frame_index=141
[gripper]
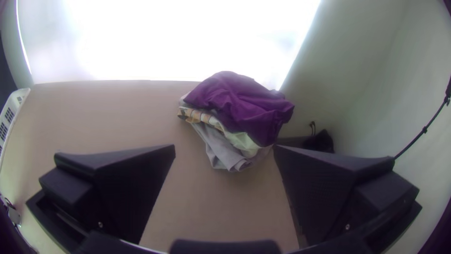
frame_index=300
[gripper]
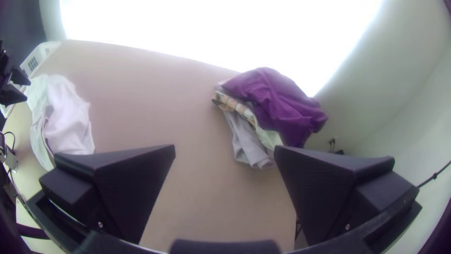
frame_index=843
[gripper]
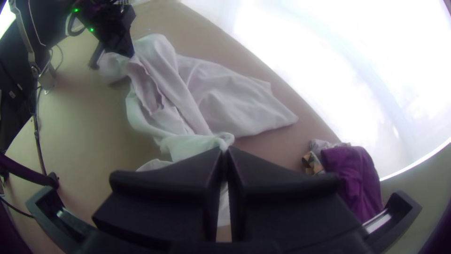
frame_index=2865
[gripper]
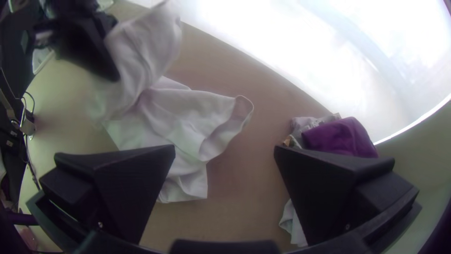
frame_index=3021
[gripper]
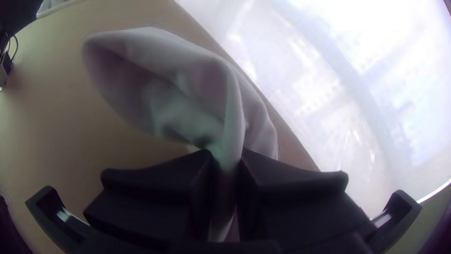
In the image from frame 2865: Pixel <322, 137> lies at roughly 28 centimeters from the camera.
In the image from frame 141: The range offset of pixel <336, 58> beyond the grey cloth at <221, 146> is 44 centimeters.
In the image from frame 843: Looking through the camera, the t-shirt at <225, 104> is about 37 centimeters away.
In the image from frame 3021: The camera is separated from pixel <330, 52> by 42 centimeters.
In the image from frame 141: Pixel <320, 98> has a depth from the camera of 109 centimeters.
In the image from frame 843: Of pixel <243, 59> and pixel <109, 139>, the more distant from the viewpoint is pixel <243, 59>.
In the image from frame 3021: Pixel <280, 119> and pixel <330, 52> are 28 centimeters apart.
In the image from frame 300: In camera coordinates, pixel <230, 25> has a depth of 66 centimeters.
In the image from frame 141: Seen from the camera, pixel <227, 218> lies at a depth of 31 centimeters.
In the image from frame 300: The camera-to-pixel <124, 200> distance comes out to 5 centimeters.
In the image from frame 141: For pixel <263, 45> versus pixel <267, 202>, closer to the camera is pixel <267, 202>.
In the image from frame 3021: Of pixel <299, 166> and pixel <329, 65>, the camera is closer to pixel <299, 166>.
